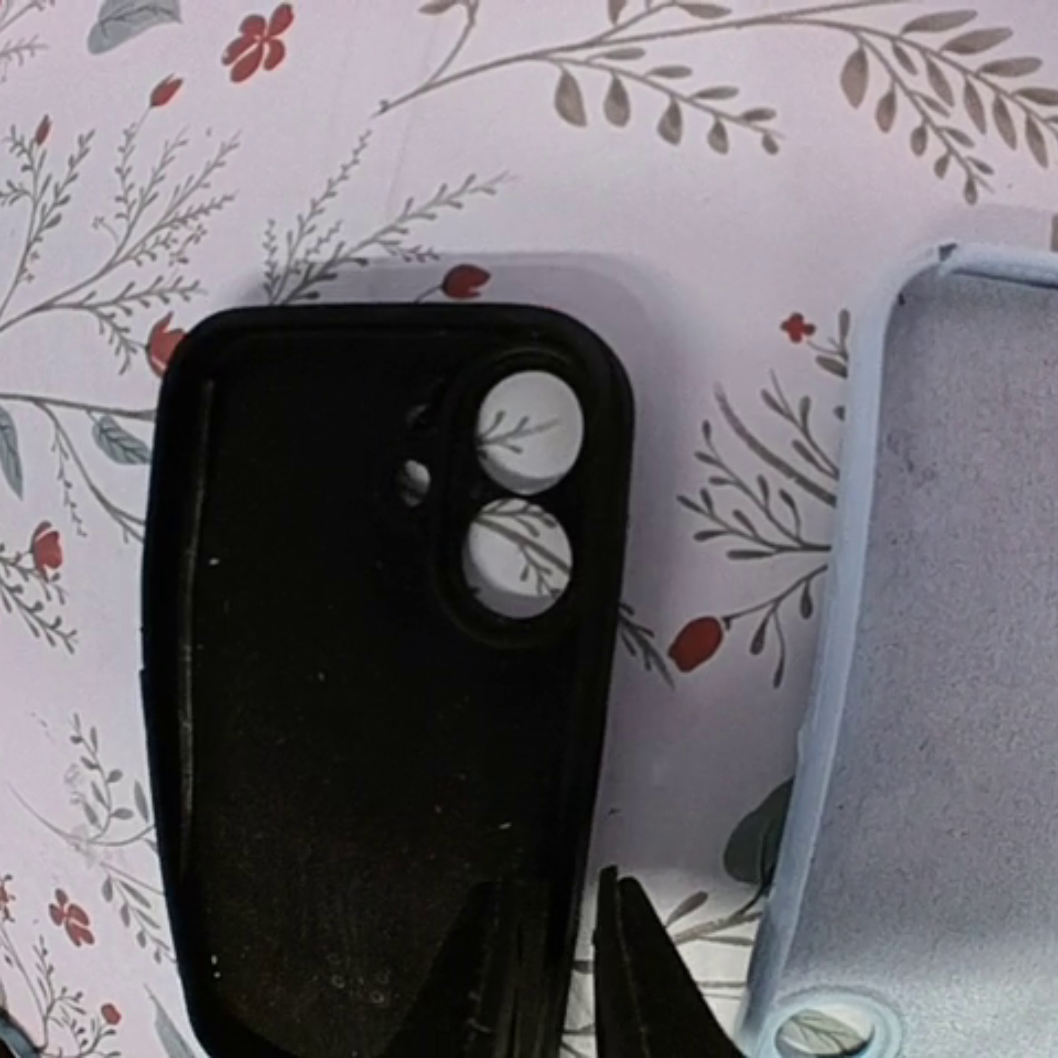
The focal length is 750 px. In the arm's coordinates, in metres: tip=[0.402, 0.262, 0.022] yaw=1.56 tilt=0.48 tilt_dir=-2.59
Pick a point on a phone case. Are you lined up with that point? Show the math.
Phone case: pixel (1008, 876)
Going straight down, the gripper lands at: (576, 865)
Error right in the image ≈ 0.066 m
Error up in the image ≈ -0.001 m
Image right, in the arm's axes = (cos(yaw), sin(yaw)) = (cos(1.56), sin(1.56)) = (0.011, 1.000)
Image up, in the arm's axes = (-sin(yaw), cos(yaw)) = (-1.000, 0.011)
Move = error right × image right + error up × image up = 0.066 × (0.011, 1.000) + (-0.001) × (-1.000, 0.011) = (0.002, 0.066) m
Target = tip + move = (0.402, 0.262) + (0.002, 0.066) = (0.404, 0.328) m
Distance to move = √(0.002² + 0.066²) = 0.066 m
Lined up (within 0.02 m)? 0.066 ≥ 0.02, so no
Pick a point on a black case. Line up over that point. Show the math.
Black case: pixel (375, 748)
Going straight down, the gripper lands at: (576, 865)
Error right in the image ≈ -0.031 m
Error up in the image ≈ 0.019 m
Image right, in the arm's axes = (cos(yaw), sin(yaw)) = (cos(1.56), sin(1.56)) = (0.011, 1.000)
Image up, in the arm's axes = (-sin(yaw), cos(yaw)) = (-1.000, 0.011)
Move = error right × image right + error up × image up = -0.031 × (0.011, 1.000) + 0.019 × (-1.000, 0.011) = (-0.019, -0.031) m
Target = tip + move = (0.402, 0.262) + (-0.019, -0.031) = (0.383, 0.231) m
Distance to move = √((-0.019)² + (-0.031)²) = 0.036 m
Already lined up (within 0.02 m)? 0.036 ≥ 0.02, so no
